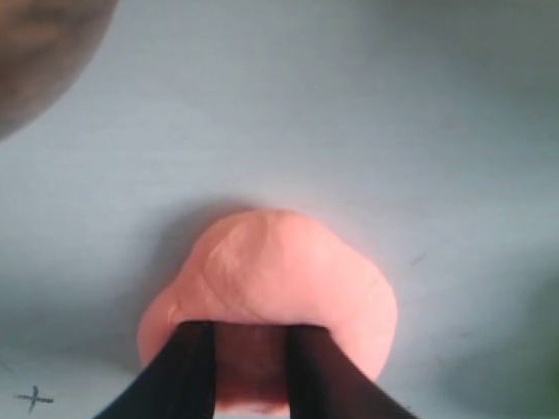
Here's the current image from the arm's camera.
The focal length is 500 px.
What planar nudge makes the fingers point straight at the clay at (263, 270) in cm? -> right: 0 cm, then up: 2 cm
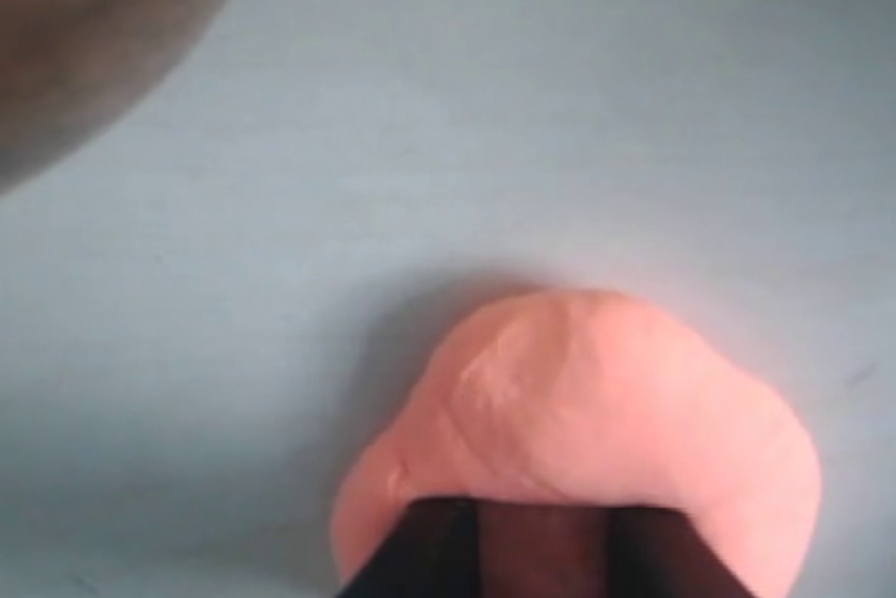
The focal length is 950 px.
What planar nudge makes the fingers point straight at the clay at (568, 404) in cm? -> right: 0 cm, then up: 2 cm
